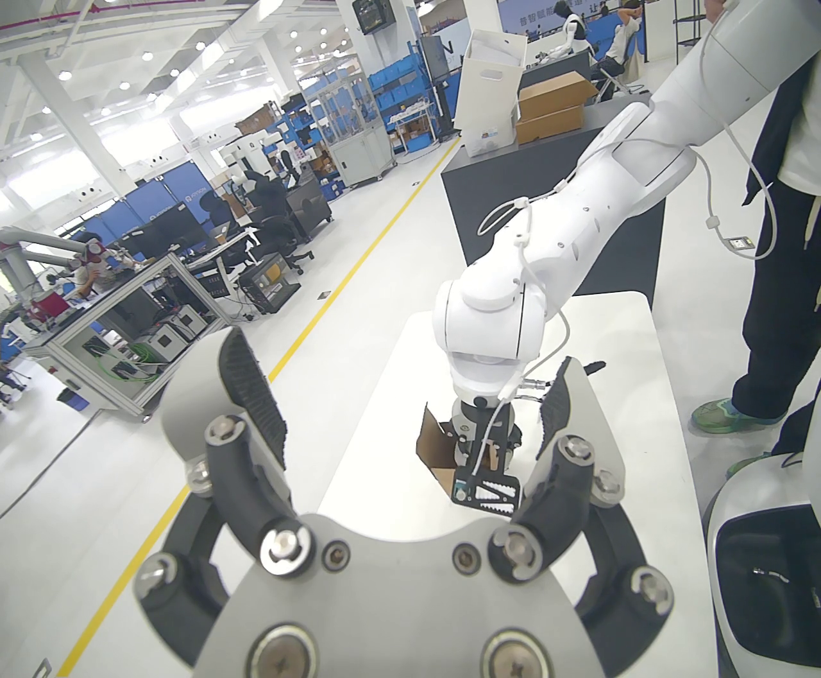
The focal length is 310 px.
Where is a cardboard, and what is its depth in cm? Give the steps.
Pixel: (568, 90)
Opposite edges: (519, 107), (590, 83)
Size in the image = sqrt((590 - 519)^2 + (107 - 83)^2) = 75 px
Physical size ≈ 22.1 cm
Depth = focal length * physical size / size in the image = 310 * 22.1 / 75 = 91.3 cm
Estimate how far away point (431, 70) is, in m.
5.830
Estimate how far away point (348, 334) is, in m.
2.244
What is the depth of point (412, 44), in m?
5.683
